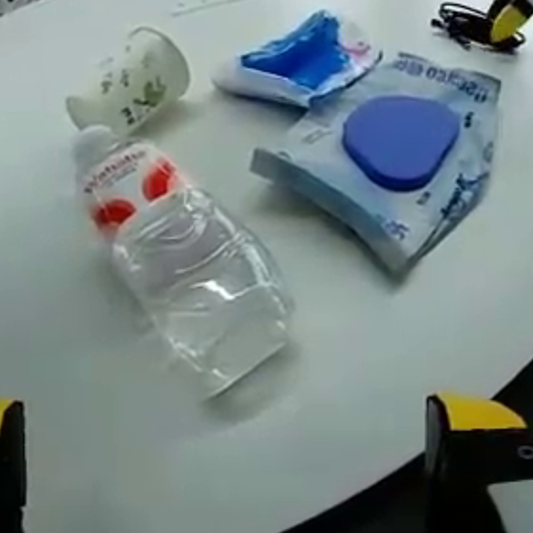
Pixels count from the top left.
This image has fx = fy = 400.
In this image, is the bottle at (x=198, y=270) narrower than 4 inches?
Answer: Yep.
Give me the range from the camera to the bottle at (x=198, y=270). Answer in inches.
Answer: 6.3 inches.
